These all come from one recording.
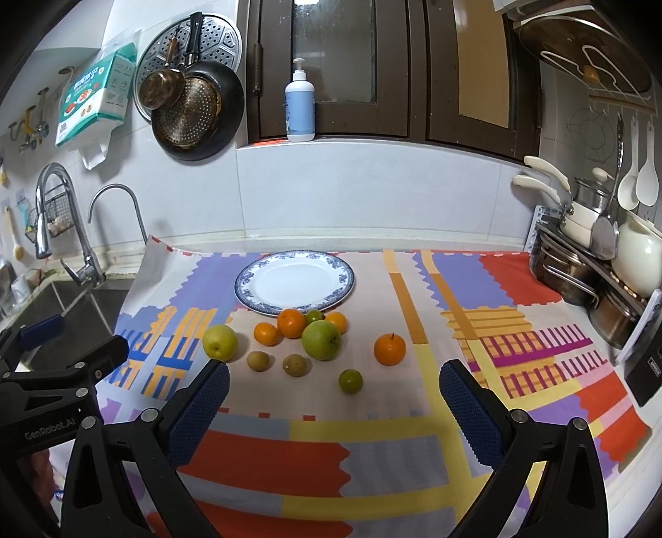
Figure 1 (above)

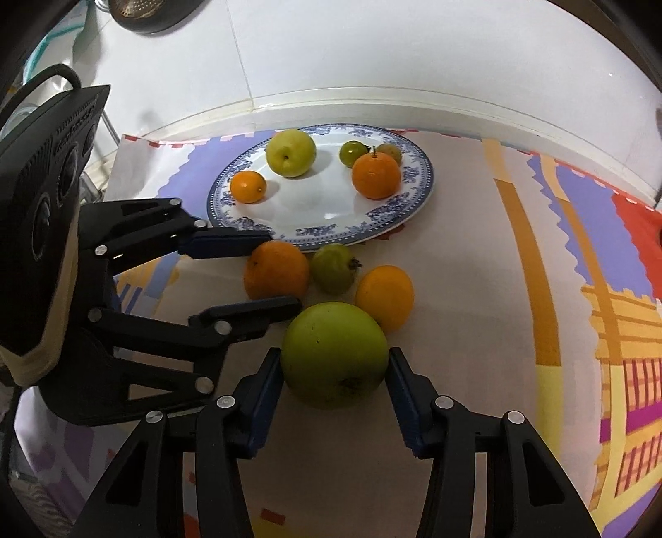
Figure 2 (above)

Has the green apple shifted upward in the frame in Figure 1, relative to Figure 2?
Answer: no
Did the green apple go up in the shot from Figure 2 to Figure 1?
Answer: no
